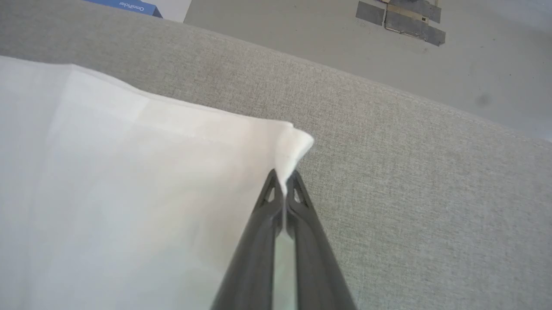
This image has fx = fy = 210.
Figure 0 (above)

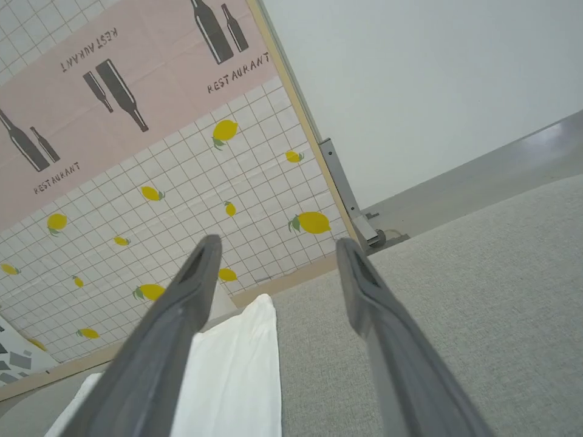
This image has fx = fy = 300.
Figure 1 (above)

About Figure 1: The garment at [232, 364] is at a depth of 34.8 centimeters.
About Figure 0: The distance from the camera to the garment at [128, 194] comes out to 11.3 centimeters.
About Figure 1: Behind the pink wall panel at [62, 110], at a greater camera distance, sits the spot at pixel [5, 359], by 37.4 centimeters.
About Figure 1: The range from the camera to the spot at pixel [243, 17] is 67.6 centimeters.
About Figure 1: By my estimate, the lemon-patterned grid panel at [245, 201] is 86.6 centimeters from the camera.
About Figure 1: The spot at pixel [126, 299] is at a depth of 100.1 centimeters.
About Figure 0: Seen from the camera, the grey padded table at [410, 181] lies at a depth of 13.2 centimeters.
